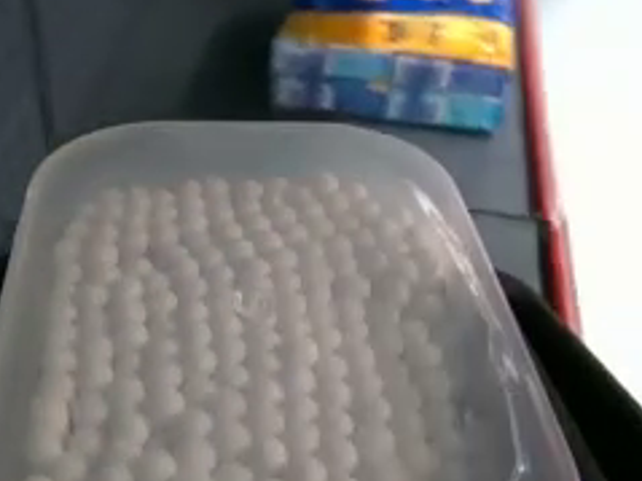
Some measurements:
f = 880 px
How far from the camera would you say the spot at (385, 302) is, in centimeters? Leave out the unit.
11.8
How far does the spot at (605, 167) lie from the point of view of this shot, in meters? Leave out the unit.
1.947
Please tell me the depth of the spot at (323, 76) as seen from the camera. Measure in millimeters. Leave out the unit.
578
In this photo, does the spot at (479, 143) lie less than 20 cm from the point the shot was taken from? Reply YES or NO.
NO
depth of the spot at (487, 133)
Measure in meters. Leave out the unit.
0.594
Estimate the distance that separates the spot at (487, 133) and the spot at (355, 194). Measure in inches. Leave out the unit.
18.6
